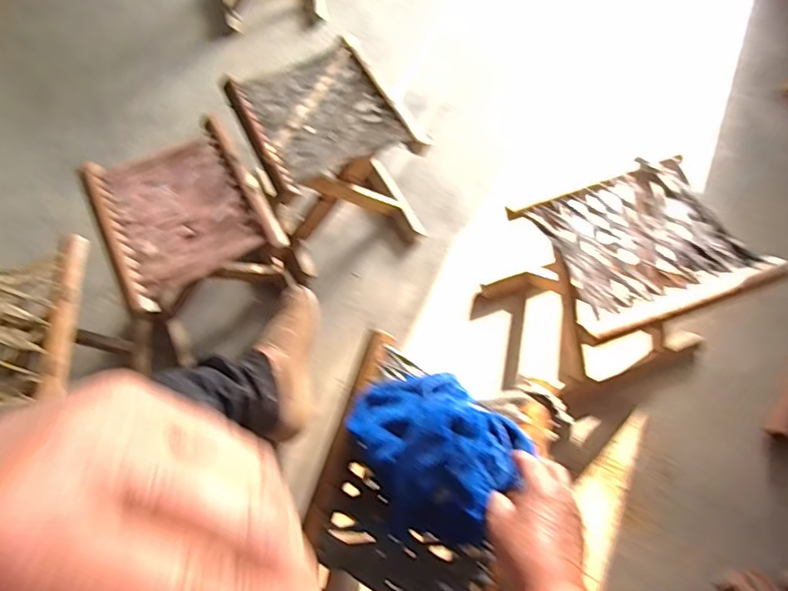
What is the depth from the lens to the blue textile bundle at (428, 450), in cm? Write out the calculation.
Edge pixels: (353, 443), (532, 443)
Real size parallel to the image plane ≈ 18.3 cm
Size in the image = 532 − 353 = 179 px
Focal length ≈ 550 px
Distance = focal length × real size ÷ size in the image = 550 × 18.3 ÷ 179 = 56.2 cm
